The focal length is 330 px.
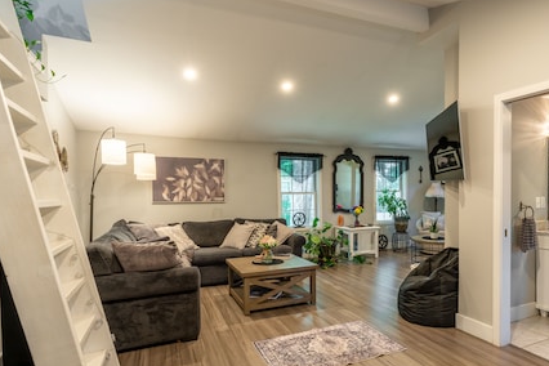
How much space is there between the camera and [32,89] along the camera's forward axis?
6.98 feet

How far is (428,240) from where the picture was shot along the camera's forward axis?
5.10m

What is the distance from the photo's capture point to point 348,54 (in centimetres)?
404

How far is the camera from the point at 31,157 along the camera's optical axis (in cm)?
183

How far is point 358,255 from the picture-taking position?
6064 millimetres

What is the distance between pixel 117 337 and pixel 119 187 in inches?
135

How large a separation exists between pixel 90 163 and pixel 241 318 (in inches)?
150

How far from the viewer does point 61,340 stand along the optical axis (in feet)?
5.34

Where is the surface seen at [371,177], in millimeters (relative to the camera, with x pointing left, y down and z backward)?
(-2219, -118, -7265)

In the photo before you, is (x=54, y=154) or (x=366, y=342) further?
(x=366, y=342)

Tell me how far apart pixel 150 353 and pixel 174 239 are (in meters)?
2.56

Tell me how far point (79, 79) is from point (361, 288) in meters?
4.36

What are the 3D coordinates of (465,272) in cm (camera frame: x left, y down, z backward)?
(-172, 81, -275)

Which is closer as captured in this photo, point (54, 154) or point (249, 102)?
point (54, 154)

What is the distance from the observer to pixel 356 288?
4.27 metres

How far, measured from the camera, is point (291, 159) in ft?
22.1

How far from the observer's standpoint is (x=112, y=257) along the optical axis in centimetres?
289

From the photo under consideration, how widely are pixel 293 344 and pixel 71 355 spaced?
1.62 metres

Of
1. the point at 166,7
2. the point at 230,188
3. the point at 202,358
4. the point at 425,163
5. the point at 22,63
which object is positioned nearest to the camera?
the point at 22,63

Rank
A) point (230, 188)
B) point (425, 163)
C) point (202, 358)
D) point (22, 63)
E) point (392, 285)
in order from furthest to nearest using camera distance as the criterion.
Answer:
point (425, 163) → point (230, 188) → point (392, 285) → point (202, 358) → point (22, 63)

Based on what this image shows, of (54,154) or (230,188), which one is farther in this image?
(230,188)

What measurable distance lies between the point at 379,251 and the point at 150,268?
5259mm

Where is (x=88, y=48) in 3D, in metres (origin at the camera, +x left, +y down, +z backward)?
(1.93, -1.41, -3.93)
